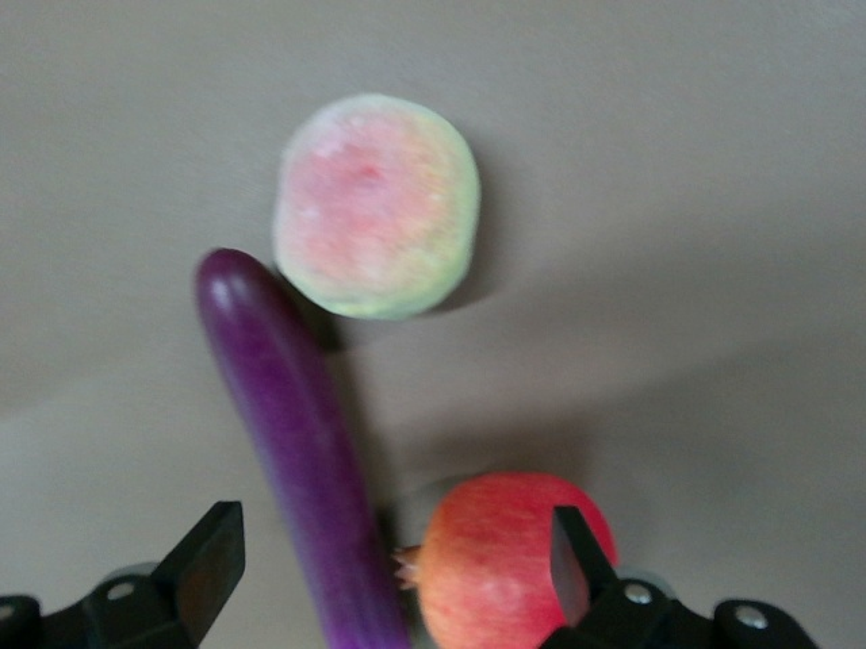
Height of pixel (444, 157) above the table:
6 cm
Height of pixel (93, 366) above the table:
0 cm
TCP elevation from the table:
8 cm
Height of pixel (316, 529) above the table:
3 cm
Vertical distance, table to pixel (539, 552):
6 cm
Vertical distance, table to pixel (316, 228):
7 cm
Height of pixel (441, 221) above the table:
6 cm
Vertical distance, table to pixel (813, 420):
0 cm
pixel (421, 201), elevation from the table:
6 cm
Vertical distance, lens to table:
23 cm
